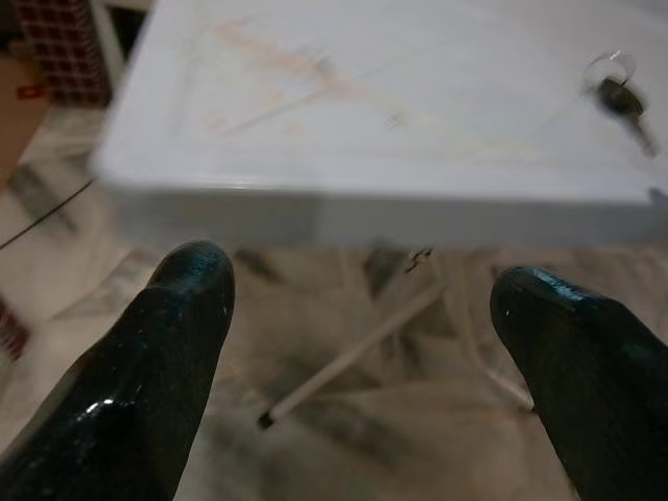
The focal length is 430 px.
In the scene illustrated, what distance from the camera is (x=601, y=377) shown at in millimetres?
68

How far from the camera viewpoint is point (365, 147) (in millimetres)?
235

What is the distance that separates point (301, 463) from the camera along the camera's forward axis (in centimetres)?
81.0

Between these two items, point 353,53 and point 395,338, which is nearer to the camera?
point 353,53

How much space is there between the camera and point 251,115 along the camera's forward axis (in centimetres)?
23.4

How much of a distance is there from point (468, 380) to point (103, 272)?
85.7 centimetres

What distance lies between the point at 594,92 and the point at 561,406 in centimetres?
32.7

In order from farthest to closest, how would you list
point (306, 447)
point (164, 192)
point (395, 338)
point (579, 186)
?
point (395, 338)
point (306, 447)
point (579, 186)
point (164, 192)

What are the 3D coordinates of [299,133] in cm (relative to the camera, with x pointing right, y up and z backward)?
(-2.2, 6.4, -23.1)

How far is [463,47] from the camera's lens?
341 mm

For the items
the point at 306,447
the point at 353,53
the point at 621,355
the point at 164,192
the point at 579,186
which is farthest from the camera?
the point at 306,447

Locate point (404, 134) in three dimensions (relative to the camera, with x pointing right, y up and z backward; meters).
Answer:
(0.039, 0.068, -0.250)

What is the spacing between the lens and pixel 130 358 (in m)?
0.06

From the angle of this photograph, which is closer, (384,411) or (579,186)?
(579,186)

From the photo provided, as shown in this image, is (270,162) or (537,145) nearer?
(270,162)

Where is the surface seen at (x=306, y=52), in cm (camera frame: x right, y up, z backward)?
(-2.2, 13.5, -28.9)

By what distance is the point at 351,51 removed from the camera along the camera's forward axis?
0.994 ft

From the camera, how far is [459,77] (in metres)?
0.30

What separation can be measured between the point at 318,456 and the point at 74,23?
1.27 m

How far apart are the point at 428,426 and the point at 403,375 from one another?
11.3cm

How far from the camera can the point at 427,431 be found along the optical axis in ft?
2.81

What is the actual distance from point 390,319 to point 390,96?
21.33 inches

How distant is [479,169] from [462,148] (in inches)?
1.11
